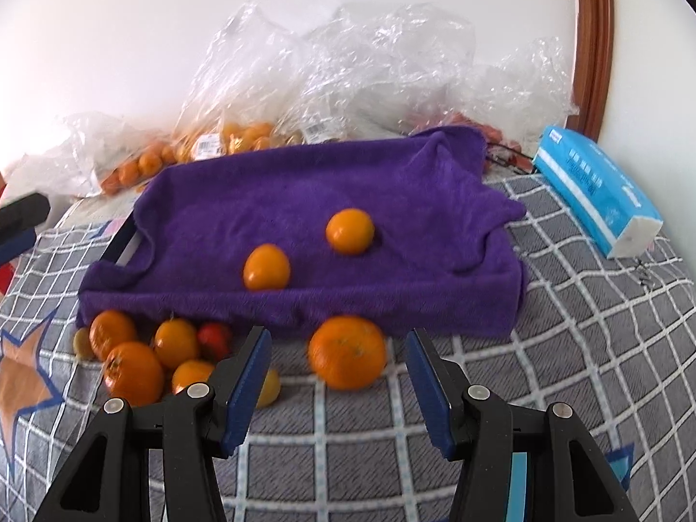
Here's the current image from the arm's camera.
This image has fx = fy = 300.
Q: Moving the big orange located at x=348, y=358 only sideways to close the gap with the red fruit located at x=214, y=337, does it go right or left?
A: left
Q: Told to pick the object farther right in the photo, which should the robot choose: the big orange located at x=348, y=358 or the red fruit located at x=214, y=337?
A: the big orange
